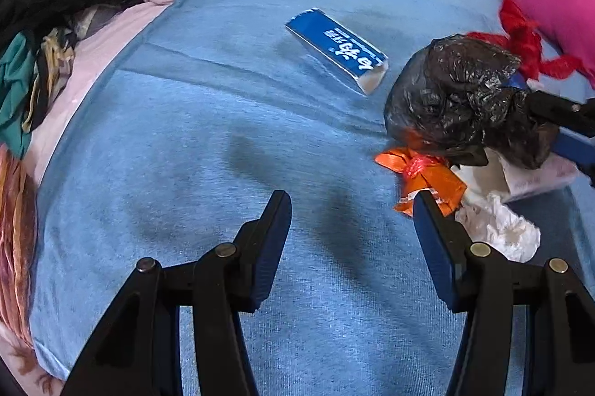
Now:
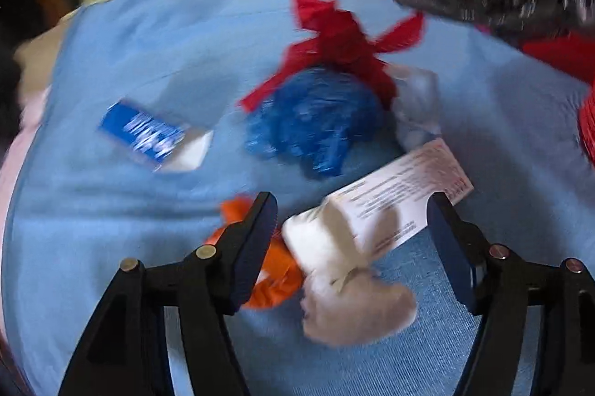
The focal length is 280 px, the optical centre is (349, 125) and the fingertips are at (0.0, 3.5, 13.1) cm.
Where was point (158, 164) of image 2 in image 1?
[355, 75]
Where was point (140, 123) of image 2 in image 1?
[342, 35]
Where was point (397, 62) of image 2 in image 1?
[544, 84]
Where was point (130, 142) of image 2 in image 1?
[329, 46]
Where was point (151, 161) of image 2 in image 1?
[347, 70]
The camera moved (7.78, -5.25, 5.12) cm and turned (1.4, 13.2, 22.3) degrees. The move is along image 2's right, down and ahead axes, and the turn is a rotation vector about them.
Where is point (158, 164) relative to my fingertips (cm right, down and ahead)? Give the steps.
Match in image 1: (355, 75)
Lens distortion: too large to triangulate
Depth by eye ≈ 16.4 cm
Right of the camera ≈ -13.6 cm
Down from the camera ≈ 2.8 cm
Offset = (right, down, depth) - fingertips = (-13.6, 2.8, 16.4) - (0.0, 3.5, 13.1) = (-13.6, -0.7, 3.3) cm
Between the fingers? no
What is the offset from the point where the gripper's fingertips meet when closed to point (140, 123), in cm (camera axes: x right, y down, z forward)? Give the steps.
Match in image 1: (342, 35)
Lens distortion: too large to triangulate
Depth by eye ≈ 17.8 cm
Right of the camera ≈ -16.8 cm
Down from the camera ≈ -0.2 cm
Offset = (right, down, depth) - fingertips = (-16.8, -0.2, 17.8) - (0.0, 3.5, 13.1) = (-16.8, -3.7, 4.7) cm
Between the fingers? no
